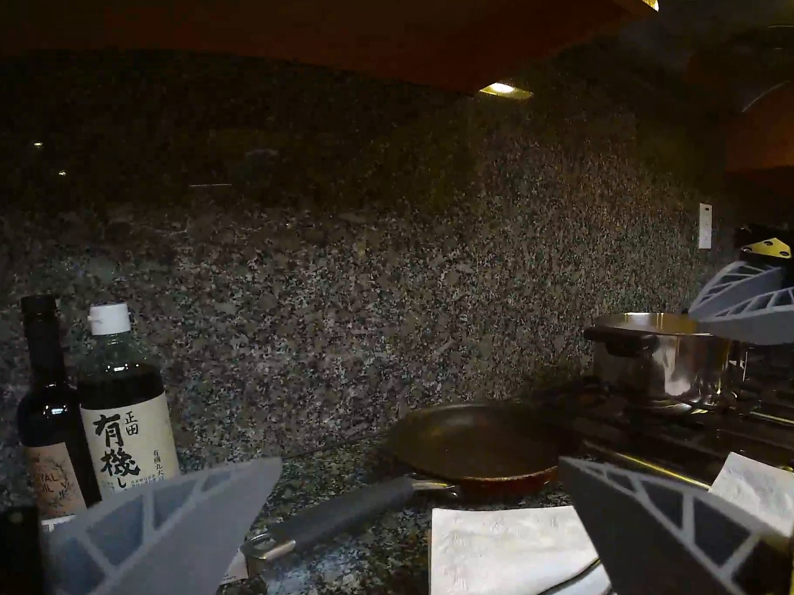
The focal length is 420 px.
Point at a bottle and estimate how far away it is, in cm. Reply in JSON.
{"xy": [122, 394], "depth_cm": 30.3}
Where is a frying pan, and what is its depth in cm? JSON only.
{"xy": [470, 448], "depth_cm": 47.7}
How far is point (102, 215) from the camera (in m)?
0.363
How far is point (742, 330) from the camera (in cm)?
22.9
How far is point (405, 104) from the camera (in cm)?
51.4
